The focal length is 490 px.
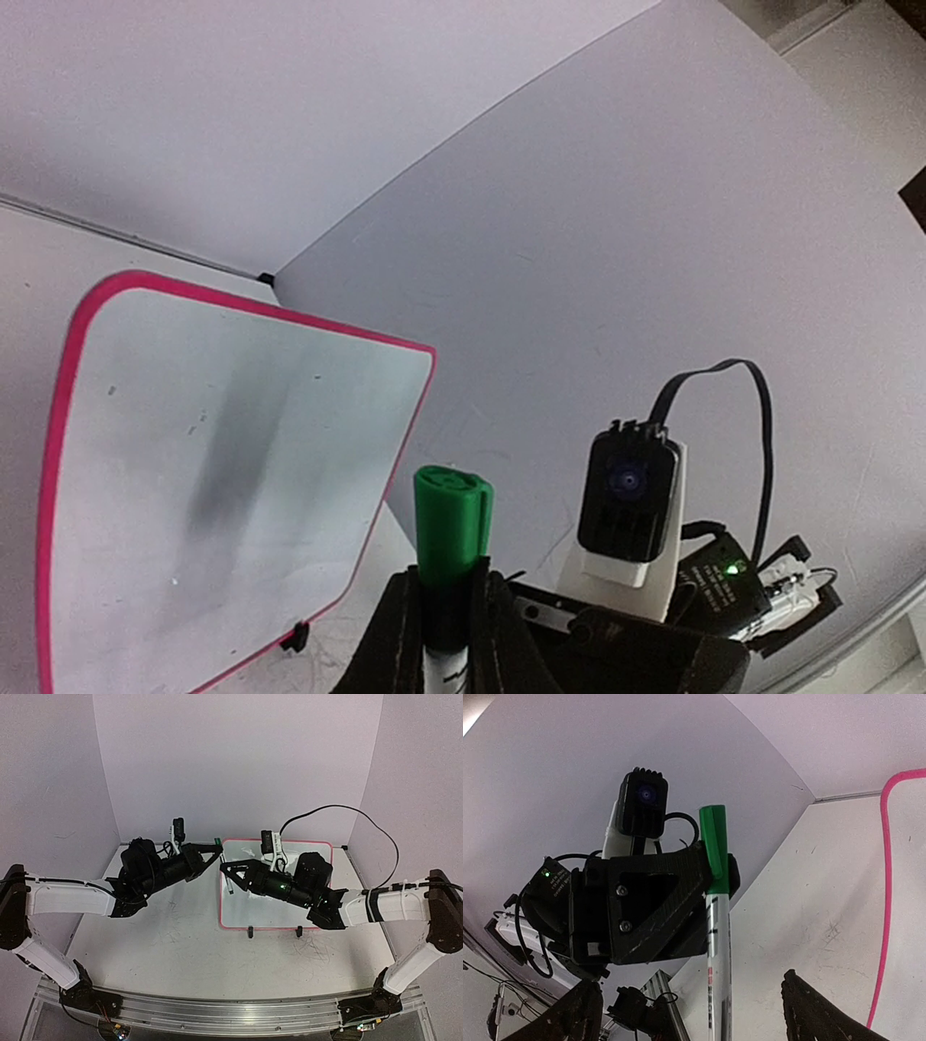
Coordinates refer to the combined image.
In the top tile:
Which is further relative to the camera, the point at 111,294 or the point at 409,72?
the point at 409,72

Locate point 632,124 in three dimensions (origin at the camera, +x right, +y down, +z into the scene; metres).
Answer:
(0.286, -0.335, 0.689)

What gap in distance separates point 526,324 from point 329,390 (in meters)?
0.46

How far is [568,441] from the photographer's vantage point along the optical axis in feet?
2.23

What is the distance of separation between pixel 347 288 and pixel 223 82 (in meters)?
0.41

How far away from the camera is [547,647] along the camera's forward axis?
18.0 cm

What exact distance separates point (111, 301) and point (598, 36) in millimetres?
849

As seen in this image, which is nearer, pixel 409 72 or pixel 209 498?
pixel 209 498

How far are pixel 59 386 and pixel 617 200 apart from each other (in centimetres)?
71.2

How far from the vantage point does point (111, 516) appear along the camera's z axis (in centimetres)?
16.3

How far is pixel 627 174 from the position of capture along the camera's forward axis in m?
0.69

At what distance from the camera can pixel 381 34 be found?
0.52m

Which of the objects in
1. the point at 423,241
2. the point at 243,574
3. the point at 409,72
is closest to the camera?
the point at 243,574

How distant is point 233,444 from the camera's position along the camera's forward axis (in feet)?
0.74

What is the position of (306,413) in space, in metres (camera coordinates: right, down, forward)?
(-0.086, 0.045, 0.283)

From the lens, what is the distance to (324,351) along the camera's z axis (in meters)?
0.28

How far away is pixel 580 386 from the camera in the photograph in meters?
0.68

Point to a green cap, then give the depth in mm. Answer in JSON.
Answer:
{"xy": [453, 524], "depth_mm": 82}
